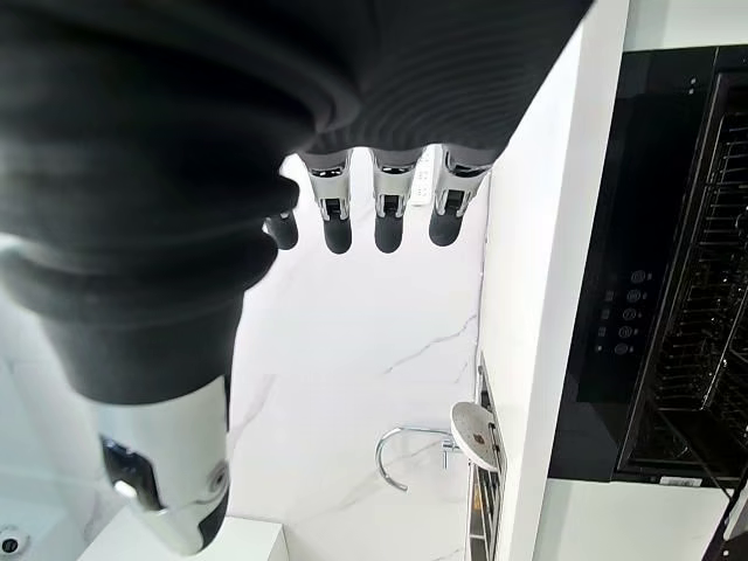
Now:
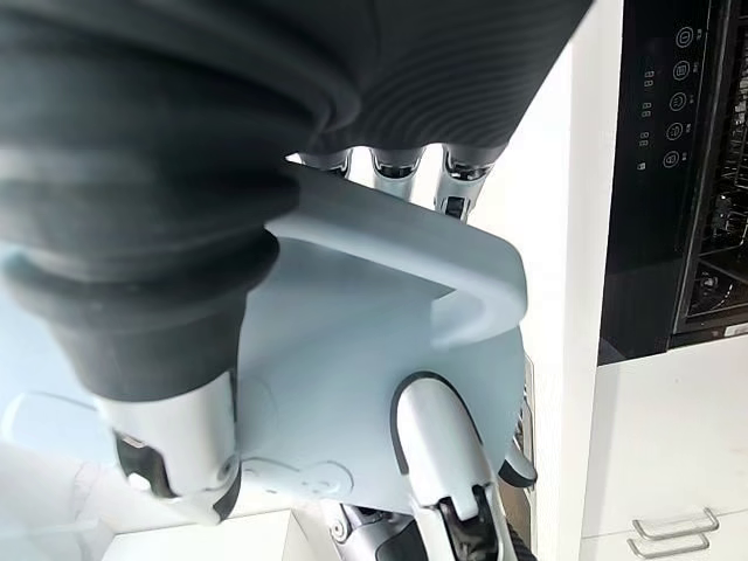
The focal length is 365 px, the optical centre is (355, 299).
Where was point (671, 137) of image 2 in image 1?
[622, 335]
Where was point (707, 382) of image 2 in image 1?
[643, 517]
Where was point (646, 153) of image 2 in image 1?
[603, 341]
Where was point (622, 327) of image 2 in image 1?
[575, 452]
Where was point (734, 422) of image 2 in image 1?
[664, 559]
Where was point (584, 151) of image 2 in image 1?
[556, 328]
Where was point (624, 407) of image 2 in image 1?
[570, 516]
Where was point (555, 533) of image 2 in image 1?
out of view
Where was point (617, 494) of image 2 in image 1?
out of view
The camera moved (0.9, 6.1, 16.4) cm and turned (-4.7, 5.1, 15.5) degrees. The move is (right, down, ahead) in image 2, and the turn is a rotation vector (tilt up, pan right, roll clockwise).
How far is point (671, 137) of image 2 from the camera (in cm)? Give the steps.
Match in image 1: (622, 335)
Lens distortion: small
Without the rotation = (622, 335) rotated by (4.7, -5.1, -15.5) degrees = (572, 240)
Disparity in y = 240 − 137 = 103 px
Pixels from centre = 240 − 299 = -59 px
Depth = (focal length × move down − pixels from centre × move ahead) ÷ disparity = (365 × 6.1 − (-59) × 16.4) ÷ 103 = (2226.5 − (-967.6)) ÷ 103 = 3194.1 ÷ 103 = 31.0 cm
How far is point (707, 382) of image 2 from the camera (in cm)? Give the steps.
Match in image 1: (643, 517)
Lens distortion: small
Without the rotation = (643, 517) rotated by (4.7, -5.1, -15.5) degrees = (624, 395)
Disparity in x = 624 − 707 = -83 px
Pixels from centre = 624 − 355 = 269 px
Depth = (focal length × move right − pixels from centre × move ahead) ÷ disparity = (365 × 0.9 − 269 × 16.4) ÷ (-83) = (328.5 − 4411.6) ÷ (-83) = -4083.1 ÷ (-83) = 49.2 cm
